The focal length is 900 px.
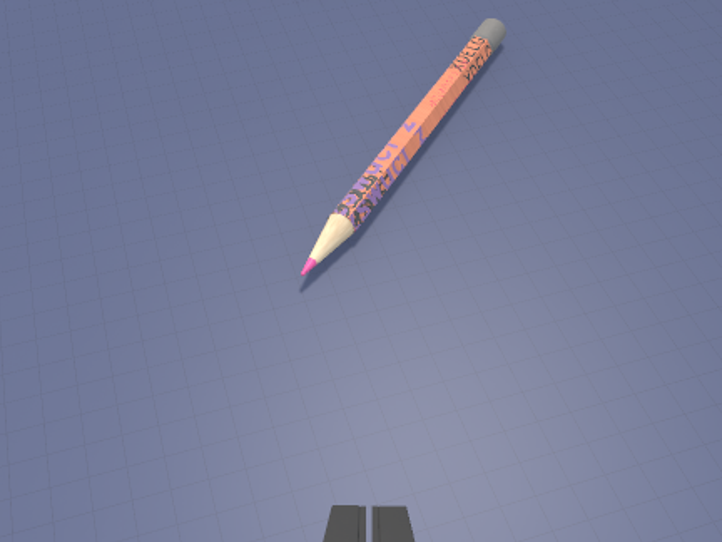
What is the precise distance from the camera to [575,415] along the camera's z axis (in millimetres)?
229

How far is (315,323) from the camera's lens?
0.247m

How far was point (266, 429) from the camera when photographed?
225 millimetres

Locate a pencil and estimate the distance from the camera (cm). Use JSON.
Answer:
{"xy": [406, 141], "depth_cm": 28.2}

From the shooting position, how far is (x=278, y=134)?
0.297m

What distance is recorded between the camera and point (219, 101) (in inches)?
12.15

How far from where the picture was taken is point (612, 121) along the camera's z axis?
0.994 ft

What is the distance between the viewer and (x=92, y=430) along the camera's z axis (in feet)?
0.737

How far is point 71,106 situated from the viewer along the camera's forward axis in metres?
0.306

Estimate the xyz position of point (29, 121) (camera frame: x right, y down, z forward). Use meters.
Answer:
(-0.111, -0.050, 0.301)

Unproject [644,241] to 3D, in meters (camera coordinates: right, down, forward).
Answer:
(0.083, -0.009, 0.267)

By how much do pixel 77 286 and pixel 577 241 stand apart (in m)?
0.145

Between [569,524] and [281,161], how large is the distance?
5.60 inches
